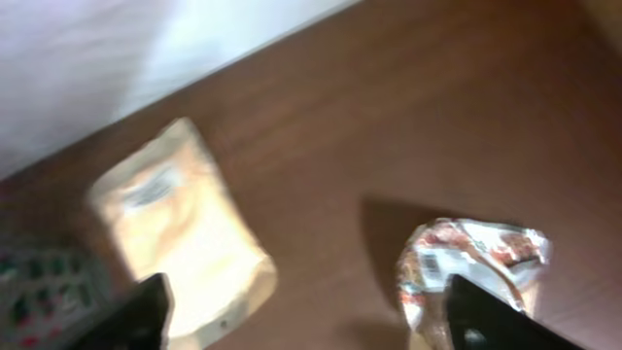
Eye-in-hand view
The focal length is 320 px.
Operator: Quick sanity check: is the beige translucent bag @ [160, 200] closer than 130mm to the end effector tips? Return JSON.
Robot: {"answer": false}
